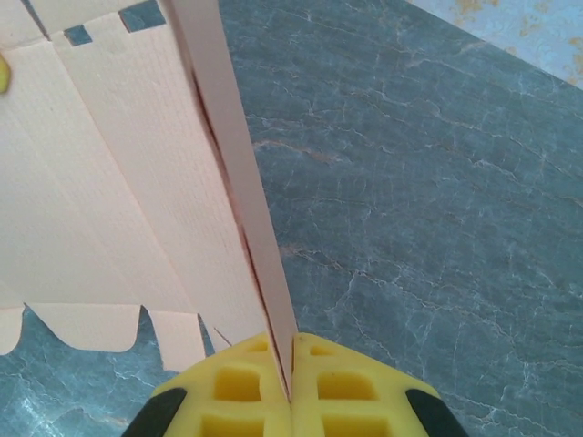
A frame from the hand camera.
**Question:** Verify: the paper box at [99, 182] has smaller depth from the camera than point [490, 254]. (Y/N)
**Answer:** Y.

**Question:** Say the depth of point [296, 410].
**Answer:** 5.8 cm.

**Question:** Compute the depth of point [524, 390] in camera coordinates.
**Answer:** 26.5 cm.

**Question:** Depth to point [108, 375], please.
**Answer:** 27.0 cm.

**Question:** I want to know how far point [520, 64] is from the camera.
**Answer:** 39.7 cm.

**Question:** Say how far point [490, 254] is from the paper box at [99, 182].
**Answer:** 30.1 cm.

